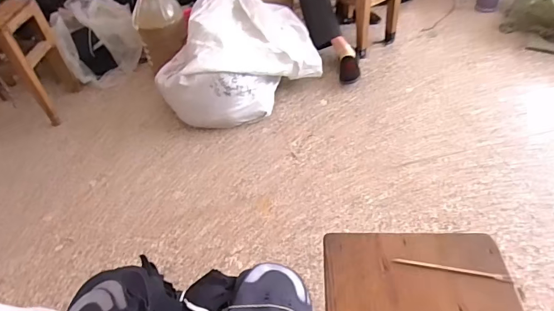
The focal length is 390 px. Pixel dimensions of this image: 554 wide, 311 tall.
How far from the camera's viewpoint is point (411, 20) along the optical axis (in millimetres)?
1891

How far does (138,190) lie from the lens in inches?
46.98

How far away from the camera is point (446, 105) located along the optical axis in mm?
1389

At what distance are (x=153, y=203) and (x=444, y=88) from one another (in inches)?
43.62

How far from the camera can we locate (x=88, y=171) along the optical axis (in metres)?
1.24

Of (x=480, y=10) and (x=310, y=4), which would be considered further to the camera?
(x=480, y=10)

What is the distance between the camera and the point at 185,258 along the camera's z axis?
1.02 m

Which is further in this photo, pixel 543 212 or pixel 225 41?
pixel 225 41

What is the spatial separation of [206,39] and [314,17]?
0.55 meters

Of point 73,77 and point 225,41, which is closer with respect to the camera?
point 225,41

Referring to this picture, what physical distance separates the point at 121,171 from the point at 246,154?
16.20 inches

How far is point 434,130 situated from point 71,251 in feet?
3.82

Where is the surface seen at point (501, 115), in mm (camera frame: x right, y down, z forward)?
(751, -133, 1318)

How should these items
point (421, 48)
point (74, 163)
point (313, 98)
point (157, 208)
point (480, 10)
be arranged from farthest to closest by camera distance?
point (480, 10) > point (421, 48) > point (313, 98) > point (74, 163) > point (157, 208)

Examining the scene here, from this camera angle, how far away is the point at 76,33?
1.58 m

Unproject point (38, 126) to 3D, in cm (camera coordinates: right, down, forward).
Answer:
(-88.1, -10.9, 140.8)

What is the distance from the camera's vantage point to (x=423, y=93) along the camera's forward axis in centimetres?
144.4

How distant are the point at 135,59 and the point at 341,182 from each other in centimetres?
108.7

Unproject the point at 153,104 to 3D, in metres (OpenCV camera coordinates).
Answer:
(-0.490, -0.204, 1.527)

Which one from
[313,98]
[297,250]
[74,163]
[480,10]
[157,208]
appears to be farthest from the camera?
[480,10]

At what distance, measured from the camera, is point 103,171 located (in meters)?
1.24

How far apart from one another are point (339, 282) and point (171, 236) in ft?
2.24

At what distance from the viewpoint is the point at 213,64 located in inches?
49.80
